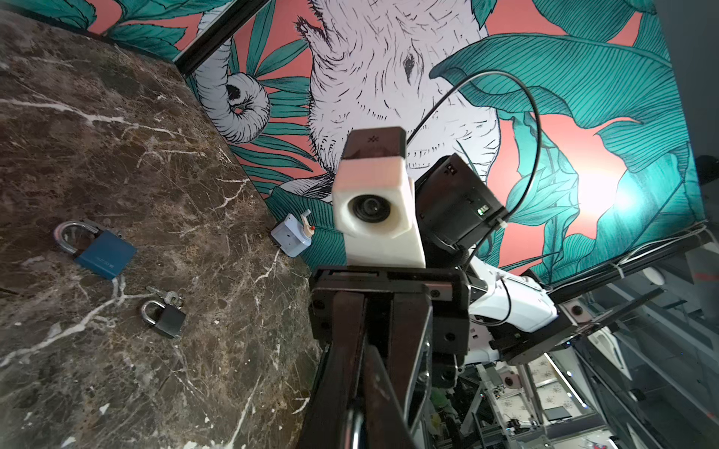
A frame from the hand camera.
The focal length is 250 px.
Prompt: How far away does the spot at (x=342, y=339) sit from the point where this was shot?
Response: 12.9 cm

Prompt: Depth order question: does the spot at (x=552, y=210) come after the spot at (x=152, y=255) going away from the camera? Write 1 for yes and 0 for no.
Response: 1

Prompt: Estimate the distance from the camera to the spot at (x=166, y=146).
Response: 46.3 cm

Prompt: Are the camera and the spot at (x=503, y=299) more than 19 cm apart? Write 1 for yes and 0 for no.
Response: 1

